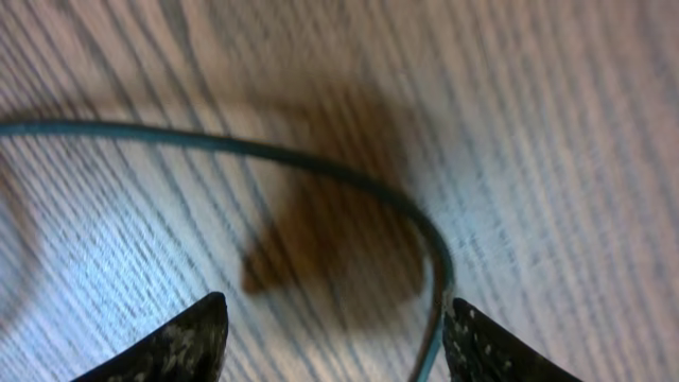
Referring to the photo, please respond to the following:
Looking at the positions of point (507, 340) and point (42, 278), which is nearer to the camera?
point (507, 340)

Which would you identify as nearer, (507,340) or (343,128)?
(507,340)

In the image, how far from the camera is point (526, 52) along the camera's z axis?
0.312 ft

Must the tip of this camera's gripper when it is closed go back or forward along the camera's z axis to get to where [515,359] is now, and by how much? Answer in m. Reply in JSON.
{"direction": "back", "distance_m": 0.034}

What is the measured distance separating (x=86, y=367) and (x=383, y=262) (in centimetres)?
10.3

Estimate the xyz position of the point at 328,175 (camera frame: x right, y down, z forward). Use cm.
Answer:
(-0.4, -0.5, 9.9)

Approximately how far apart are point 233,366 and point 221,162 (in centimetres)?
6.9

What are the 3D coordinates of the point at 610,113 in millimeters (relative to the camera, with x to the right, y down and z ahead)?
(80, -23, 101)

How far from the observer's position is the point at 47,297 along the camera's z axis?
105 millimetres

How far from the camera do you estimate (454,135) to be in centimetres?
10.0

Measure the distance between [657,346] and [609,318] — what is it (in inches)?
0.90

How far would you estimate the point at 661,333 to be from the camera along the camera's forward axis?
4.74 inches

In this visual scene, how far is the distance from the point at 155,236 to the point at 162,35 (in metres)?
0.056

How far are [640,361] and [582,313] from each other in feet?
0.105

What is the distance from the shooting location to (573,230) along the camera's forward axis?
10.9cm

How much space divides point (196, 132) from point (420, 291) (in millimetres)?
83

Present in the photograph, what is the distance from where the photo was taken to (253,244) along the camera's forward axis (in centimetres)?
10.4

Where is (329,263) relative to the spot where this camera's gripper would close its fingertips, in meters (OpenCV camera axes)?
(-0.002, -0.011, 0.011)

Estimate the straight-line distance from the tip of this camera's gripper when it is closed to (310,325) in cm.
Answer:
2.1

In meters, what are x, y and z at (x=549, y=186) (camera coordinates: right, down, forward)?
(0.064, -0.002, 0.105)

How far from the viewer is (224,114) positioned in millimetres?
95

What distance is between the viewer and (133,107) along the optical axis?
93mm

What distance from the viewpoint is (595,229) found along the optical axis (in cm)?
10.9

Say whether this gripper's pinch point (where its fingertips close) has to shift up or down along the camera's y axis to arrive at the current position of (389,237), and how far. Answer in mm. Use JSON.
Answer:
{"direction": "up", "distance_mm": 20}

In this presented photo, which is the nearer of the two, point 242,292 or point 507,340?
point 507,340
